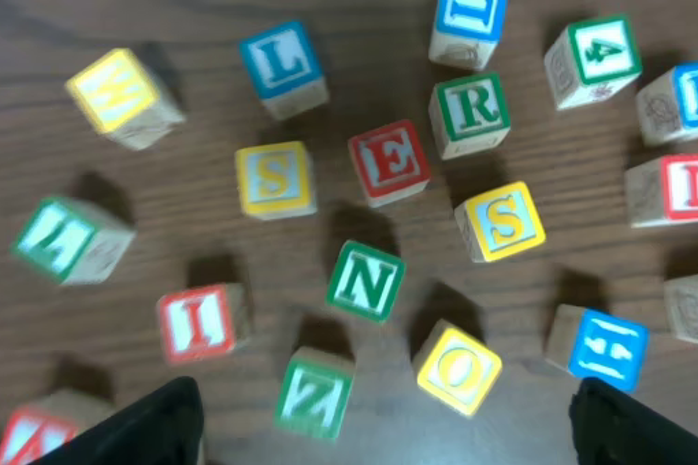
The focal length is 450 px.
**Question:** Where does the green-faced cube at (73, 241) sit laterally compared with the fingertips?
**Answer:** Around 13.8 cm left.

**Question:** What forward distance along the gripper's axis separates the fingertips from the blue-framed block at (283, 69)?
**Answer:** I'd say 14.7 cm.

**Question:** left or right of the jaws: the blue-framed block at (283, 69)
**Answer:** Pretty sure it's left.

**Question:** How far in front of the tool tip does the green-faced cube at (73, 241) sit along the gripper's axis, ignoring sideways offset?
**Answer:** Around 10.7 cm to go.

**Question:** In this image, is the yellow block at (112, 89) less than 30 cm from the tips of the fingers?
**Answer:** yes

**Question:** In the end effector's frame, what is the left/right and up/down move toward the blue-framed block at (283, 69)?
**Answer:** Shift 4.5 cm left and 5.6 cm up.

